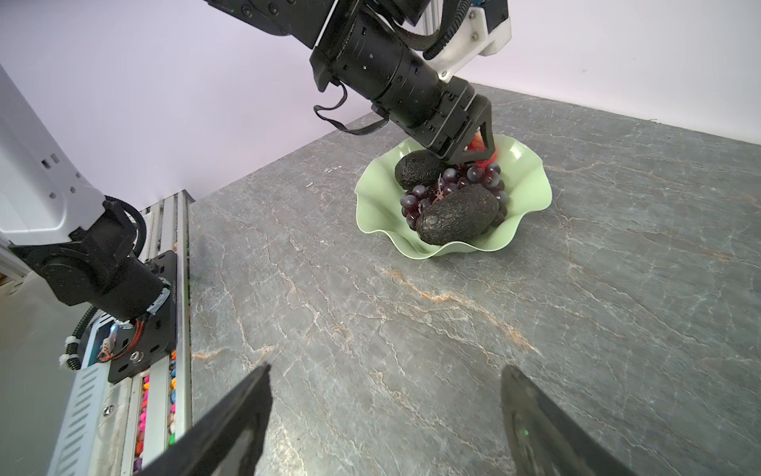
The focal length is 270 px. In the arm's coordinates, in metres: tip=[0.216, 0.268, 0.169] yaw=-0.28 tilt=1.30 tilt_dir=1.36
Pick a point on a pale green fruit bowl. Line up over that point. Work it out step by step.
Pale green fruit bowl: pixel (531, 193)
Going straight down, the gripper lands at: (428, 462)
Gap right in the image ~ 0.146 m
Gap up in the image ~ 0.203 m
Image right, in the arm's axes = (cos(yaw), sin(yaw)) = (cos(-0.28), sin(-0.28)) = (0.961, -0.276)
Image up, in the arm's axes = (-sin(yaw), cos(yaw)) = (0.276, 0.961)
Move = gap right * image right + gap up * image up = 0.146 * (0.961, -0.276) + 0.203 * (0.276, 0.961) = (0.196, 0.155) m
New position = tip + move = (0.216, 0.268) + (0.196, 0.155) = (0.412, 0.423) m
Distance to move = sqrt(0.196**2 + 0.155**2) = 0.250 m
Lined up before moving (within 0.02 m)? 0.250 >= 0.02, so no
